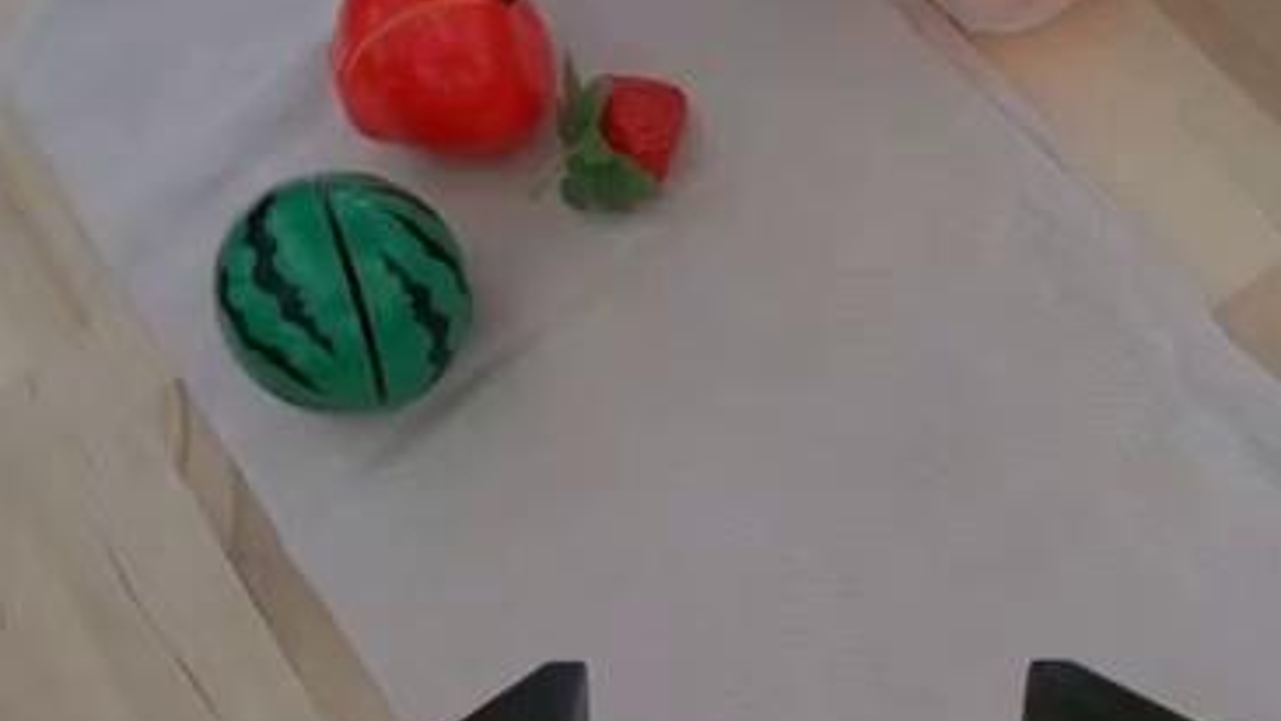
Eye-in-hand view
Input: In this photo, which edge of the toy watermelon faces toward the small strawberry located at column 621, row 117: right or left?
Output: right
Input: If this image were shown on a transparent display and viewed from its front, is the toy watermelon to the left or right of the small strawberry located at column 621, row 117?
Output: left
